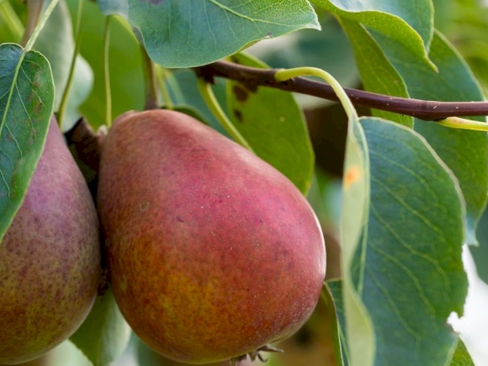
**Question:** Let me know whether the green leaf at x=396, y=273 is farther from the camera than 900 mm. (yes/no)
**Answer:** No

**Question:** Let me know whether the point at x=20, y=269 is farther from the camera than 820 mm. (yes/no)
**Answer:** No

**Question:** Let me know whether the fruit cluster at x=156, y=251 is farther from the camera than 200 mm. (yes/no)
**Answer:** Yes

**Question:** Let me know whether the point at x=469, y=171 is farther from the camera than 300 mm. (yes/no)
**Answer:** Yes

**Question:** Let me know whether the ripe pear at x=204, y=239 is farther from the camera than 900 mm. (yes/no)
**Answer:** No

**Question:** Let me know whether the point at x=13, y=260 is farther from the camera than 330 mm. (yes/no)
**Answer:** Yes

